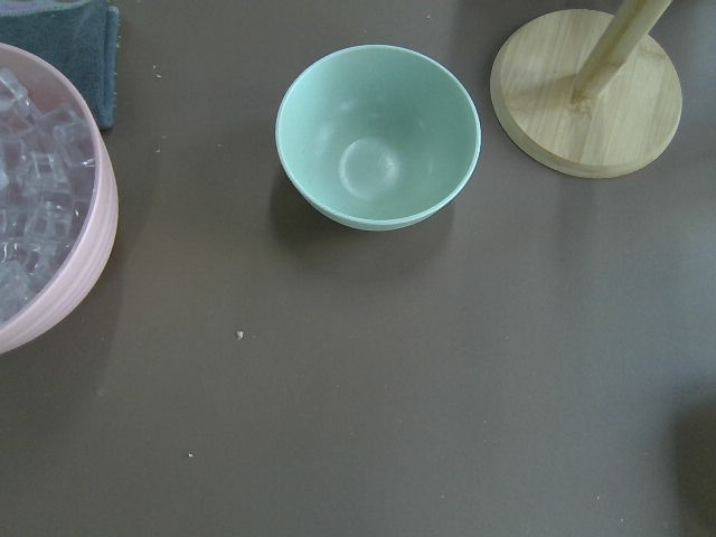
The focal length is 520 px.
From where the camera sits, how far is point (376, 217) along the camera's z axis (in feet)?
1.16

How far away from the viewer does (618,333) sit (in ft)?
1.18

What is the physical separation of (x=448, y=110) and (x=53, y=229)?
0.878ft

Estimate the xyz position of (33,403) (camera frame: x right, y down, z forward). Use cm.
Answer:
(-21.5, 9.0, 34.0)

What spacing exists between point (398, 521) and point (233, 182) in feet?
0.86

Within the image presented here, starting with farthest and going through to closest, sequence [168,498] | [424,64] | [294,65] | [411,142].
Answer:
[294,65]
[411,142]
[424,64]
[168,498]

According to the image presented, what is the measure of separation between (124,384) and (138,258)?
8.8cm

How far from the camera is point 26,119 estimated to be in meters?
0.33

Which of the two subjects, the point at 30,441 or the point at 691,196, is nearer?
the point at 30,441

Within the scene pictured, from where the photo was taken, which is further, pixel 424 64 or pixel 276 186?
pixel 276 186

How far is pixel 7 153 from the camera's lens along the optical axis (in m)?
0.33

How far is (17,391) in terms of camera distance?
1.121 ft

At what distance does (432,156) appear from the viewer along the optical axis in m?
0.37

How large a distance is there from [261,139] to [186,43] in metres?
0.11

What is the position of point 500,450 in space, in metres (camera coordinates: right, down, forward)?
(0.092, 0.119, 0.336)

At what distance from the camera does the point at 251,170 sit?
0.39 metres

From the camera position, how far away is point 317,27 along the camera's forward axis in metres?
0.43

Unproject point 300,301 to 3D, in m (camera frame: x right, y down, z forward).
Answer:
(-0.041, 0.024, 0.363)

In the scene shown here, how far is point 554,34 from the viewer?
1.377ft

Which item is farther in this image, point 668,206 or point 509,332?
point 668,206

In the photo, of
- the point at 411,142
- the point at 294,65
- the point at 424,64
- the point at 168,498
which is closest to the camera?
the point at 168,498

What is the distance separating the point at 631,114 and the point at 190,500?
418mm

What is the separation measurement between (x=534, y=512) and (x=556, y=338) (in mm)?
114
